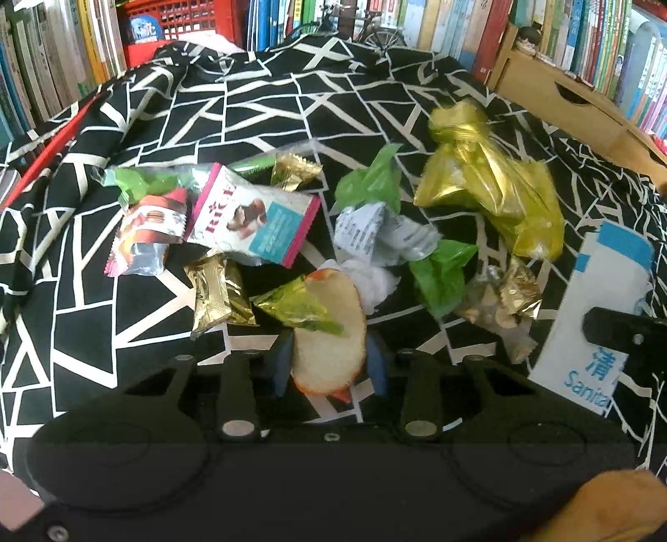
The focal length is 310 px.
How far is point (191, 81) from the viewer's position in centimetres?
33.1

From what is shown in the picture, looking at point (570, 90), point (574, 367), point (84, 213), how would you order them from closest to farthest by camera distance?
point (574, 367)
point (84, 213)
point (570, 90)

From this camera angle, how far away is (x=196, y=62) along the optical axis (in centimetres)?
32.0

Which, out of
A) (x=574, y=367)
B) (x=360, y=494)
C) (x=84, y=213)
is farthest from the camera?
(x=84, y=213)

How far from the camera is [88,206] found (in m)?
0.227

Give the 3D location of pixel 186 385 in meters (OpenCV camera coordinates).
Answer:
(-0.040, 0.034, 0.075)

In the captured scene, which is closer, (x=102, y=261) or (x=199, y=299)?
(x=199, y=299)

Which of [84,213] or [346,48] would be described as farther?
[346,48]

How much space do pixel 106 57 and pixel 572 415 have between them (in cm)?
60.5

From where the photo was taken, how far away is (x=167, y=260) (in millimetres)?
209

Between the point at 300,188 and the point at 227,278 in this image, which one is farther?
the point at 300,188

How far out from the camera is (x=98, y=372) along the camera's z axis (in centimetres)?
16.3

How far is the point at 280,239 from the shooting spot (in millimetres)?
197

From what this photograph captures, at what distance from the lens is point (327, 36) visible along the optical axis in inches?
13.42

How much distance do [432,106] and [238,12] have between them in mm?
311

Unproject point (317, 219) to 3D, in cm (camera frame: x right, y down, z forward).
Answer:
(-1.1, -3.3, 23.3)

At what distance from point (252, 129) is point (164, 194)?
0.426 feet

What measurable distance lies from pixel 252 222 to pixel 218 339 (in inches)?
3.10

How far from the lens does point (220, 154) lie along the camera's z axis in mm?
264

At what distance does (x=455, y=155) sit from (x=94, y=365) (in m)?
0.323

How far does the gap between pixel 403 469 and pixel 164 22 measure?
574 mm

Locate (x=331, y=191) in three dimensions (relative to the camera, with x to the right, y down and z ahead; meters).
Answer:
(0.000, -0.058, 0.249)

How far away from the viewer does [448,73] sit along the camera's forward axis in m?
0.355
